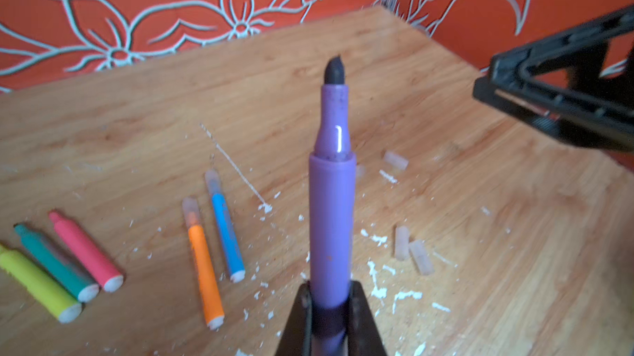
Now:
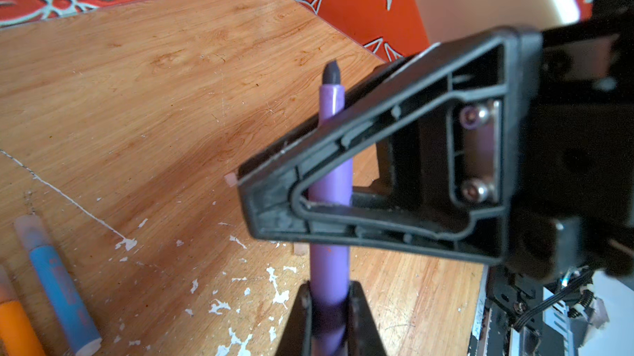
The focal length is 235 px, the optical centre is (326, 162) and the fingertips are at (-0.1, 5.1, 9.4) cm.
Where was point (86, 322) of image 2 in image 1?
[237, 256]
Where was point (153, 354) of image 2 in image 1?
[275, 299]
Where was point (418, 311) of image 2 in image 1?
out of view
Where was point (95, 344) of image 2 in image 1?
[242, 274]
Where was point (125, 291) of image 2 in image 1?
[261, 243]
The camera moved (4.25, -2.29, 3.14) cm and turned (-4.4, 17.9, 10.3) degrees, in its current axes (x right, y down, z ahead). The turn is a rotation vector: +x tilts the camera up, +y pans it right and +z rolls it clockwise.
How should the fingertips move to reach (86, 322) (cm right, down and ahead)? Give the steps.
Match in image 1: (237, 256)
Lens distortion: small
Without the rotation = (237, 256) rotated by (4.4, -17.9, -10.3) degrees = (165, 274)
Shift in x = 165 - 86 = 79 px
Pixels from centre = 165 - 326 = -161 px
Depth = (focal length · move right - pixels from centre · move ahead) / shift = (235 · 4.25 - (-161) · 3.14) / 79 = (998.75 - (-505.54)) / 79 = 1504.29 / 79 = 19.0 cm
Right of the camera ≈ -19.5 cm
Down from the camera ≈ 12.2 cm
From the fingertips = (right, down, depth) - fingertips = (-19.5, 12.2, 19.0) - (-0.1, 5.1, 9.4) = (-19.4, 7.1, 9.6) cm
Would the fingertips close on that exact spot? no
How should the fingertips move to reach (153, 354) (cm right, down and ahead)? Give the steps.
Match in image 1: (275, 299)
Lens distortion: small
Without the rotation = (275, 299) rotated by (4.4, -17.9, -10.3) degrees = (222, 303)
Shift in x = 222 - 153 = 69 px
Pixels from centre = 222 - 326 = -104 px
Depth = (focal length · move right - pixels from centre · move ahead) / shift = (235 · 4.25 - (-104) · 3.14) / 69 = (998.75 - (-326.56)) / 69 = 1325.31 / 69 = 19.2 cm
Right of the camera ≈ -14.2 cm
Down from the camera ≈ 14.8 cm
From the fingertips = (right, down, depth) - fingertips = (-14.2, 14.8, 19.2) - (-0.1, 5.1, 9.4) = (-14.1, 9.7, 9.8) cm
Would the fingertips close on that exact spot? no
